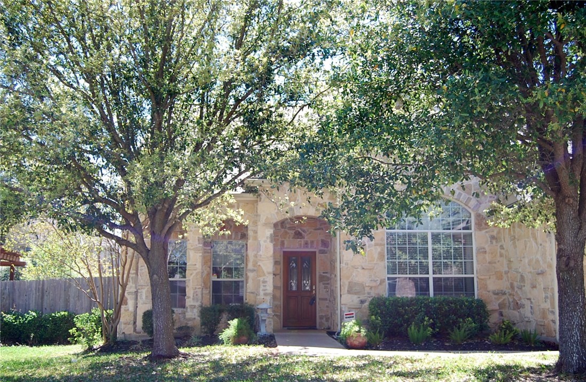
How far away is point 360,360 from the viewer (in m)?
9.80

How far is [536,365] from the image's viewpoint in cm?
877

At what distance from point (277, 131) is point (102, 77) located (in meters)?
3.07

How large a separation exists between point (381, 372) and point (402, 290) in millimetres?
5038

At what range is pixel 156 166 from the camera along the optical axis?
8445mm

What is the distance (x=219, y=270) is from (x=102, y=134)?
7.18 metres

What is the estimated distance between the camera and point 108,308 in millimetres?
15484

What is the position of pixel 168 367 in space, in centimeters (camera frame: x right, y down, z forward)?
(-203, 288, 920)

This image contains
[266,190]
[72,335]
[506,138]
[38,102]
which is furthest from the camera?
[72,335]

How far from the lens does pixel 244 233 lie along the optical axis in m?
15.6

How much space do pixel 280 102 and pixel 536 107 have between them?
4.20 metres

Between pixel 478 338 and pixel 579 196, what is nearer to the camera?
pixel 579 196

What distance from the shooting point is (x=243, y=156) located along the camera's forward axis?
9273 mm

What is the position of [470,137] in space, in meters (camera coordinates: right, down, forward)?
(2.20, -0.66, 6.99)

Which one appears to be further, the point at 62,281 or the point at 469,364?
the point at 62,281

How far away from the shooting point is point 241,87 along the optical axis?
977 cm

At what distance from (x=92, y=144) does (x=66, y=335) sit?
9620 millimetres

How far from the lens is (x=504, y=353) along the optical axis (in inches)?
424

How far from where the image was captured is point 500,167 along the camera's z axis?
25.8 feet

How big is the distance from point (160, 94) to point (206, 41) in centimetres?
118

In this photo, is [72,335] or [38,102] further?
[72,335]

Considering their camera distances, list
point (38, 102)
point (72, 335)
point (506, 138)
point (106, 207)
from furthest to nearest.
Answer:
point (72, 335)
point (106, 207)
point (38, 102)
point (506, 138)

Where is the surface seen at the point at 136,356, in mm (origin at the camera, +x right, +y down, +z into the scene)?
(-2975, 3137, 10742)
